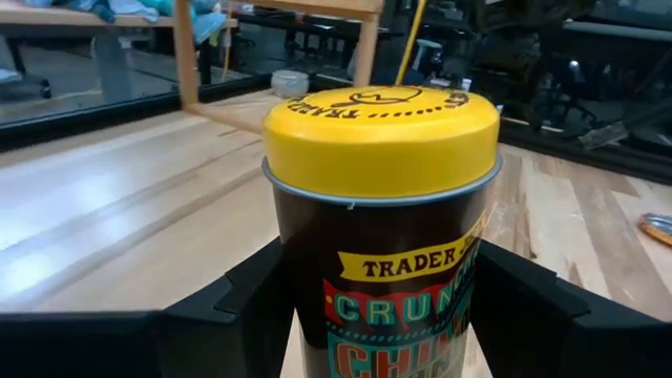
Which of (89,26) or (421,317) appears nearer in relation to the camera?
(421,317)

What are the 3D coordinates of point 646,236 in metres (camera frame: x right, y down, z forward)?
(0.318, 0.046, 0.347)

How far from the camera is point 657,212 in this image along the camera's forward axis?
0.403 meters

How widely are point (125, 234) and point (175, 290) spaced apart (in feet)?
0.226

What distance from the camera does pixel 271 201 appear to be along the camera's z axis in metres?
0.307

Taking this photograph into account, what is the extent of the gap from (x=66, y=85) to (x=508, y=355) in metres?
3.252

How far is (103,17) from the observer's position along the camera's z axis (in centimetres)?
94.6

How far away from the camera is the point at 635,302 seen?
0.821 feet

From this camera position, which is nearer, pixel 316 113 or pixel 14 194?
pixel 316 113

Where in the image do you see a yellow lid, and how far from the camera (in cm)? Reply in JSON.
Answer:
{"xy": [380, 125], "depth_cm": 5.8}

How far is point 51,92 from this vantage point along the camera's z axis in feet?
7.594

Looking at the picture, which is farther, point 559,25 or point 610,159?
point 610,159

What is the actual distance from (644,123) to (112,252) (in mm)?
614

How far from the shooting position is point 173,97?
48.0cm

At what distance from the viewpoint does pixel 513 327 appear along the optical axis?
0.071 m

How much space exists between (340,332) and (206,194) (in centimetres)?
25.4

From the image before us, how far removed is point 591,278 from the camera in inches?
10.62

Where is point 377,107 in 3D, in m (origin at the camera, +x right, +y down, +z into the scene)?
(0.008, -0.017, 0.068)
